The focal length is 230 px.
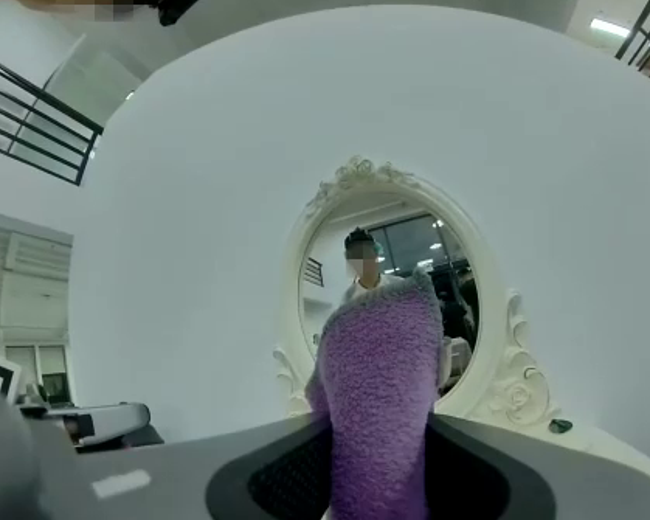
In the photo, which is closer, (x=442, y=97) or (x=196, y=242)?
(x=442, y=97)

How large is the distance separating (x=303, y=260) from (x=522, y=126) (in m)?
0.757

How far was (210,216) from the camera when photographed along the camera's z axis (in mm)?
801

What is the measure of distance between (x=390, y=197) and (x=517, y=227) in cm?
33.5

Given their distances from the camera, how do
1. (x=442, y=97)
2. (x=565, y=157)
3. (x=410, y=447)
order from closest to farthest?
(x=410, y=447) < (x=565, y=157) < (x=442, y=97)

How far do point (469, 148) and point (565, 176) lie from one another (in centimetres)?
28.8

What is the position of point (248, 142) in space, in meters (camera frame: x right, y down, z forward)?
(-0.280, -0.421, 0.836)

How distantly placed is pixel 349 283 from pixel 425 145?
0.432 m

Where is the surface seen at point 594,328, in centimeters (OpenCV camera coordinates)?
(62.2, 13.4, 30.7)

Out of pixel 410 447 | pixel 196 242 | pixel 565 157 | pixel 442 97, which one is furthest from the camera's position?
pixel 196 242

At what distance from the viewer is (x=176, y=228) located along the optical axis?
33.79 inches

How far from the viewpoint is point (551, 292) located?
37.6 cm

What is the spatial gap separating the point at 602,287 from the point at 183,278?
4.056 ft

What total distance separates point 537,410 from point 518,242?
1.315 ft

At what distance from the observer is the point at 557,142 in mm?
463

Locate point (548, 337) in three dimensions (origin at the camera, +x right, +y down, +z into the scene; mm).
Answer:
(489, 158, 352)

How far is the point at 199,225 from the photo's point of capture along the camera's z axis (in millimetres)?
811

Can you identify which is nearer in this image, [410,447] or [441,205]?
[410,447]

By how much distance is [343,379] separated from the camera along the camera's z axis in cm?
8.9

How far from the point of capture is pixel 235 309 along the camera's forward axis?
680 mm

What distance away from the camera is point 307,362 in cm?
54.9

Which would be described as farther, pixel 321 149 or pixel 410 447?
pixel 321 149

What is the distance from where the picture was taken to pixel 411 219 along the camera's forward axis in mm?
590
